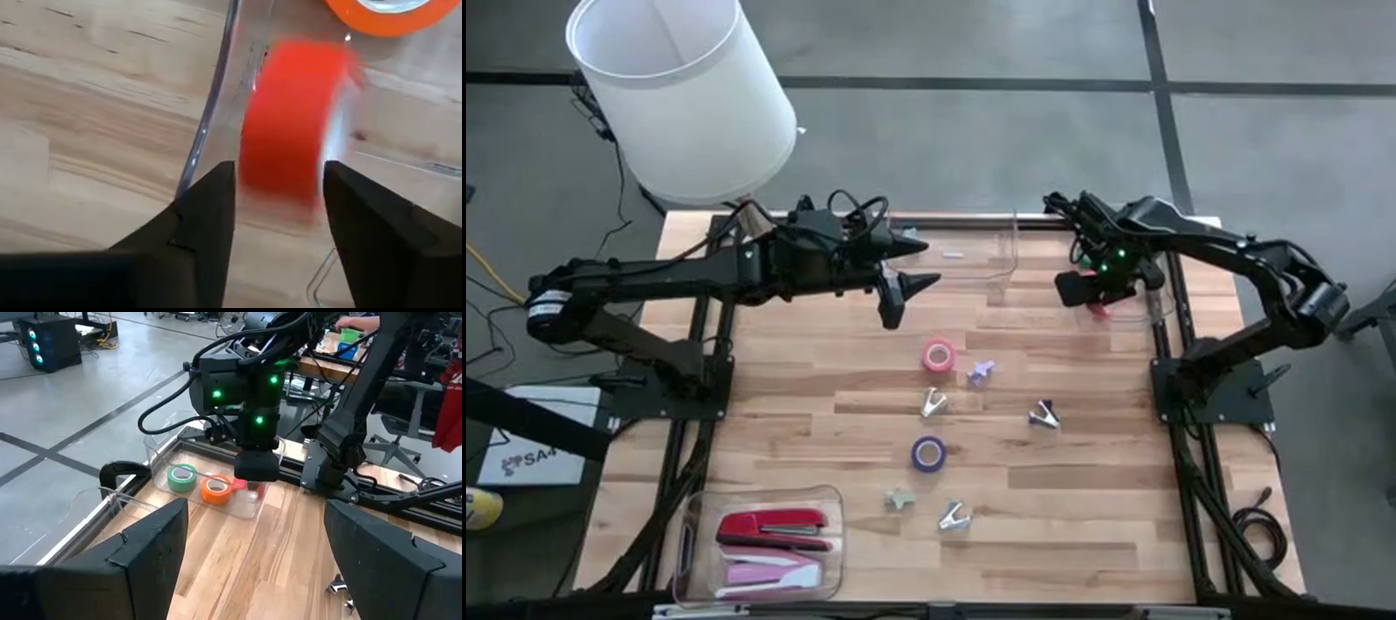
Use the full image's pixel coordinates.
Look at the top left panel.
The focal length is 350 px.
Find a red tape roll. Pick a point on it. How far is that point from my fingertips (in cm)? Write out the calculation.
Where the fingertips would meet: at (284, 174), depth ≈ 10.9 cm
Red tape roll: at (293, 125), depth ≈ 10.1 cm
Forward = object depth - fingertip depth = 10.1 - 10.9 = -0.8 cm
Right of the fingertips ≈ 0.2 cm
Down from the fingertips ≈ -1.5 cm
Straight-line distance = √(forward² + right² + down²) = √((-0.8)² + 0.2² + (-1.5)²) = 1.7 cm
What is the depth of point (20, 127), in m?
0.206
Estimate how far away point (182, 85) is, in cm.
18.7
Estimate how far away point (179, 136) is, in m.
0.200
